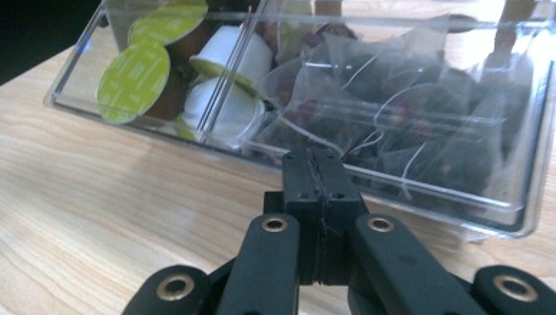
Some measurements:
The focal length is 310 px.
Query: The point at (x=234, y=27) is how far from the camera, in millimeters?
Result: Its depth is about 189 mm.
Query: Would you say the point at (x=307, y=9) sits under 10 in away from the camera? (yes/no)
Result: yes
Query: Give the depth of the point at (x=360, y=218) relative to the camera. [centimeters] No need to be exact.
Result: Maybe 8 cm.
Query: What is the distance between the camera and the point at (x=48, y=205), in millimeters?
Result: About 254 mm.
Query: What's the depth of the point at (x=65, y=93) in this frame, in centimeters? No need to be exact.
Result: Somewhere near 21 cm.
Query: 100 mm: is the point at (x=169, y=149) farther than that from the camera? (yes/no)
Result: yes
